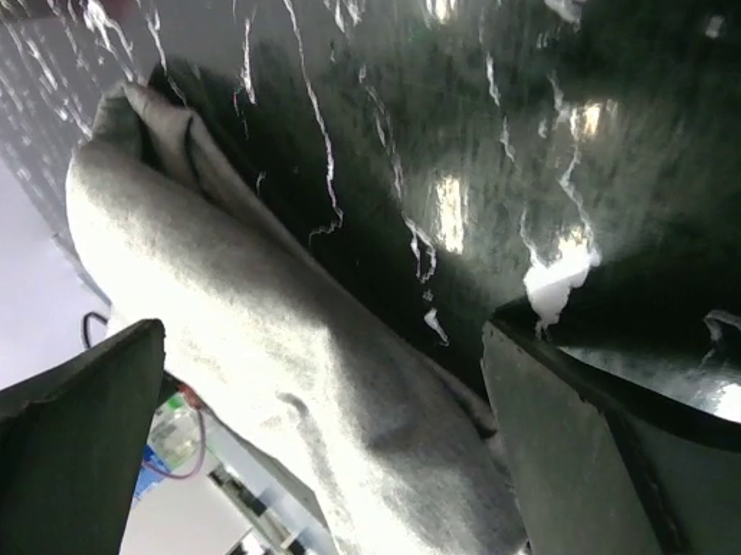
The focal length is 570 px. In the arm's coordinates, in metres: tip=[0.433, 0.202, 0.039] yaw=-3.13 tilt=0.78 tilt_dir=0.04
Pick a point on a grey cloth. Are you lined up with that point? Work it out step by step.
Grey cloth: at (291, 363)
Going straight down, the gripper lands at: (399, 259)
Offset right in the image ≈ -0.013 m
Offset up in the image ≈ -0.034 m
Image right, in the arm's axes = (cos(yaw), sin(yaw)) = (cos(-3.13), sin(-3.13)) = (-1.000, -0.012)
Image up, in the arm's axes = (-sin(yaw), cos(yaw)) = (0.012, -1.000)
Move = offset right × image right + offset up × image up = -0.013 × (-1.000, -0.012) + (-0.034) × (0.012, -1.000) = (0.013, 0.034) m
New position = tip + move = (0.433, 0.202) + (0.013, 0.034) = (0.446, 0.236) m
Distance to move = √(0.013² + 0.034²) = 0.036 m
Lined up (within 0.02 m)? 0.036 ≥ 0.02, so no
